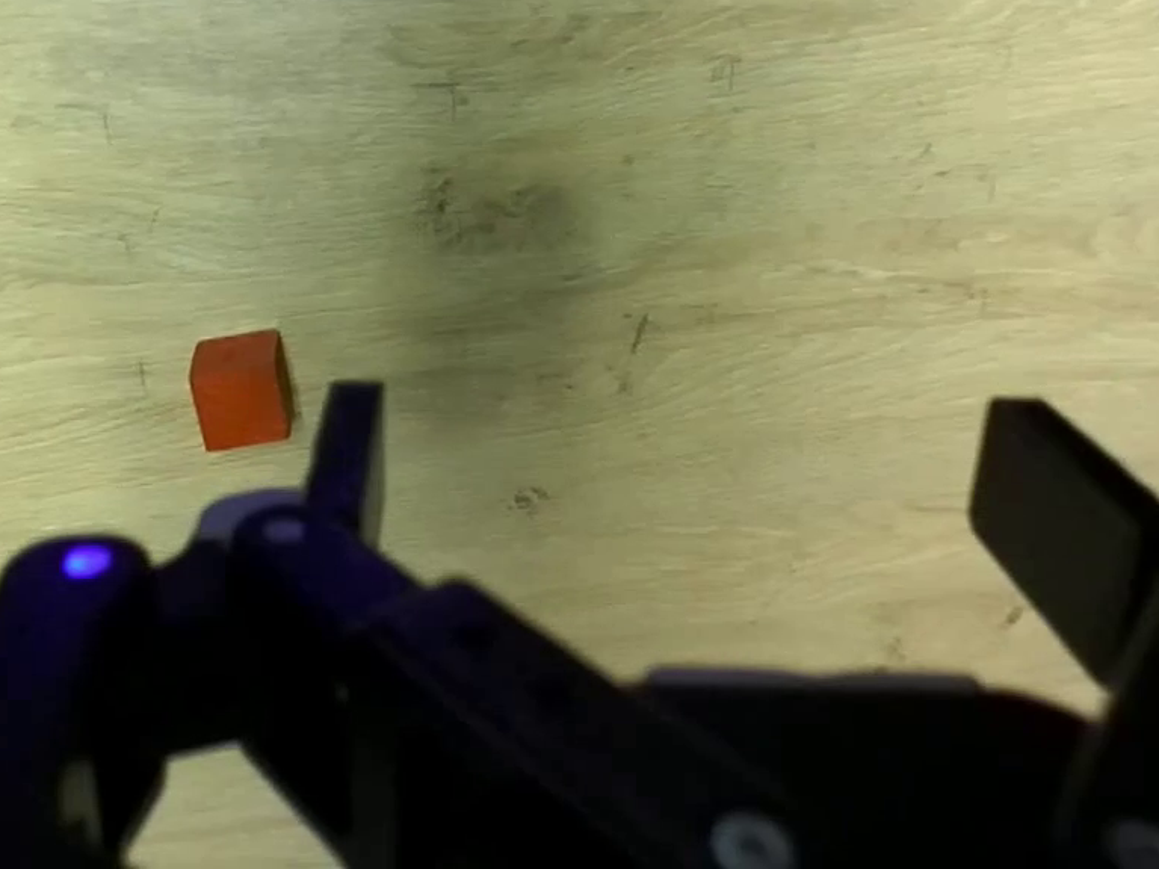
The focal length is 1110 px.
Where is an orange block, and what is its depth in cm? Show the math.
Position in the image: (242, 390)
Edge pixels: (233, 335), (251, 446)
Size in pixels = sqrt((251 - 233)^2 + (446 - 335)^2) = 112 px
Actual size: about 5.3 cm
Depth = focal length * actual size / size in pixels = 1110 * 5.3 / 112 = 52.5 cm
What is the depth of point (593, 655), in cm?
61.7
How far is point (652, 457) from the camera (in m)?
0.570
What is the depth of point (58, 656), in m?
0.099
